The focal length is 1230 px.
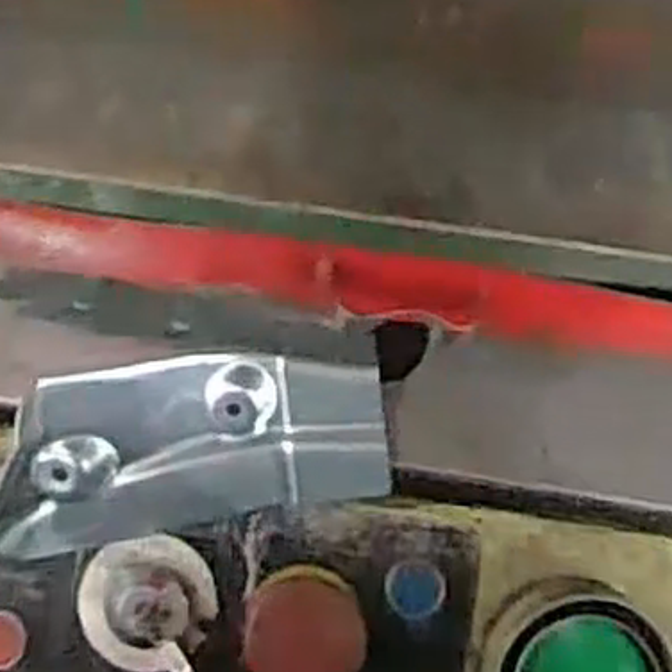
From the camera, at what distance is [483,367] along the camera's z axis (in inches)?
24.45

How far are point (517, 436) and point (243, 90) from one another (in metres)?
0.232

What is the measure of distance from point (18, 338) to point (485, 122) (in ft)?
0.807

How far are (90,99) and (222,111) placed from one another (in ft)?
0.186

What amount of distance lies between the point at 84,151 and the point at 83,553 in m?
0.216

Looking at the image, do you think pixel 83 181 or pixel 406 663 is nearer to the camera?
pixel 83 181

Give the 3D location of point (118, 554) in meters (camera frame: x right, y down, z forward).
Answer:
(-0.109, 0.108, 0.618)

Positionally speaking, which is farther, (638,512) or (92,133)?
(638,512)

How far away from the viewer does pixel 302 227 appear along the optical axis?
0.528 metres

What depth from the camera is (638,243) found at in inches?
20.44

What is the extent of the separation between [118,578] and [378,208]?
235 mm

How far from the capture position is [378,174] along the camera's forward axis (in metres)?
0.517

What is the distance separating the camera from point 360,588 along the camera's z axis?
2.044 feet

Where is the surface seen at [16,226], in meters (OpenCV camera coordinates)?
(-0.149, -0.051, 0.562)

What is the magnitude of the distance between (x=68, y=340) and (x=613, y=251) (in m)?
0.263

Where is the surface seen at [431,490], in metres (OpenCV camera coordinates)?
(0.047, 0.076, 0.625)

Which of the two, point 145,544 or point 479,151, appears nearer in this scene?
point 479,151

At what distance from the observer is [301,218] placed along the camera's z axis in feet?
1.727

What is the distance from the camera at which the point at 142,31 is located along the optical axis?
0.501 meters

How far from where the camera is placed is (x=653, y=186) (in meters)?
0.519

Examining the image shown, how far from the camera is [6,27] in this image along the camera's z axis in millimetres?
496
